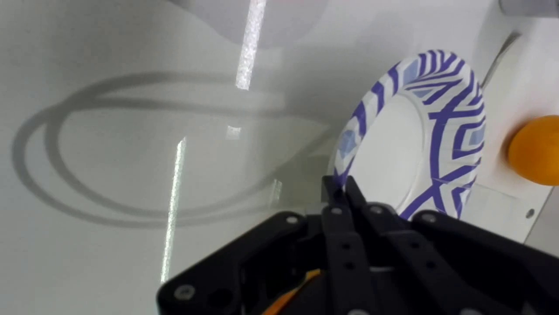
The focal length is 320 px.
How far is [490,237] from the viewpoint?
108 millimetres

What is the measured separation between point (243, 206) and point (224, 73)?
0.336ft

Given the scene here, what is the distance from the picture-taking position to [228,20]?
0.199 metres

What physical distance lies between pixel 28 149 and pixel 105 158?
41 mm

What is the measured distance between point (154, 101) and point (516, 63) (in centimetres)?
29.9

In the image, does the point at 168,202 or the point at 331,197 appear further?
the point at 168,202

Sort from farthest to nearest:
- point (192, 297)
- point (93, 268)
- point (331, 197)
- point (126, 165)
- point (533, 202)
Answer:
point (533, 202)
point (93, 268)
point (126, 165)
point (331, 197)
point (192, 297)

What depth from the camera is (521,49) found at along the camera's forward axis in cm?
27.6

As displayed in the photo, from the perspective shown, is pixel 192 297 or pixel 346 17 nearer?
pixel 192 297

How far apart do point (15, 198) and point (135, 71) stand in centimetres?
11.0

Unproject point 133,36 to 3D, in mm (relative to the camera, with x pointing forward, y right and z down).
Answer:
(187, -87, -72)

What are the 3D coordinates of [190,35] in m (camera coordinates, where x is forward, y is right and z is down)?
(0.196, -0.056, -0.076)

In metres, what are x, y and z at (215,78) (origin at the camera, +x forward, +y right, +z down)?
(0.209, -0.043, -0.053)

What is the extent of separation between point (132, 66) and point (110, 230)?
115 mm

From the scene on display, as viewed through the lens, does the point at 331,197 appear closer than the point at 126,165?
Yes

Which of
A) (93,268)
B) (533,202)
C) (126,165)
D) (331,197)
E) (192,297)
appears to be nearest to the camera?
(192,297)

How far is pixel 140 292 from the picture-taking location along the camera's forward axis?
252mm

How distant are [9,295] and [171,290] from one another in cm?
21.7

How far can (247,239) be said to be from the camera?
108 millimetres

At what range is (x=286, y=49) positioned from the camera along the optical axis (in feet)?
0.711

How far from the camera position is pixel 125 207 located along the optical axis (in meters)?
0.223

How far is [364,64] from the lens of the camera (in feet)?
0.781

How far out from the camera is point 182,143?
0.219 metres
